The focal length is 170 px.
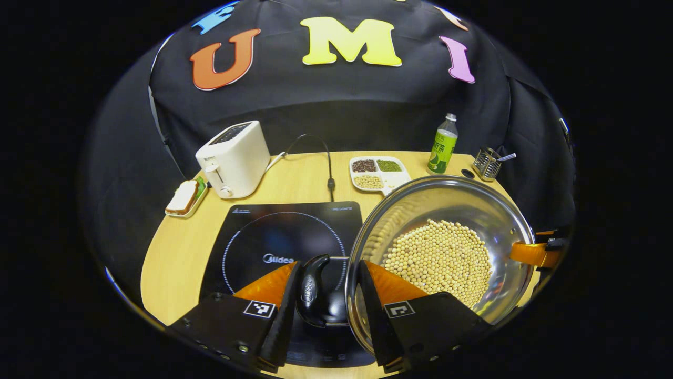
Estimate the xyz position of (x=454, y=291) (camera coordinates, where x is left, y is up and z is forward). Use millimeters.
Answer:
(-145, -137, 132)

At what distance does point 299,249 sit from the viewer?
223mm

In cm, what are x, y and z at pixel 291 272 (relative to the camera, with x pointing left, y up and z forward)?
(3.6, -7.3, 11.8)

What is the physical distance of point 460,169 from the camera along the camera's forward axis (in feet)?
1.40

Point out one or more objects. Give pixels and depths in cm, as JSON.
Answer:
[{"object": "induction cooktop", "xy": [278, 231], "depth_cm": 24.8}, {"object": "black pot handle", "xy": [315, 289], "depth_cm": 11.6}, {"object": "white toaster", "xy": [234, 158], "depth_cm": 29.9}]

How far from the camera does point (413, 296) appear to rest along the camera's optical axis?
0.251 feet

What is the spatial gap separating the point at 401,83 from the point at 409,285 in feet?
2.00

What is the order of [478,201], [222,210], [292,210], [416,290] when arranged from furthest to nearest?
[222,210]
[292,210]
[478,201]
[416,290]

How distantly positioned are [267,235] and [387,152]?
0.44m

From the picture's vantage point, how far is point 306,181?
0.42 meters

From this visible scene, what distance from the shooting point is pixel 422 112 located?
1.609ft

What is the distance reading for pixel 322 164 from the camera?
1.569 feet

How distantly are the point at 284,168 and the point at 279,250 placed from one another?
1.031 ft

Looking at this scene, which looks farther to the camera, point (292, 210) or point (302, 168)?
point (302, 168)

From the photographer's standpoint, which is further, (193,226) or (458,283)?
(193,226)

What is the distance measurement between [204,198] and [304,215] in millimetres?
325

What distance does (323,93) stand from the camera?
44.3 centimetres

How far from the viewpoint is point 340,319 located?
0.14 meters
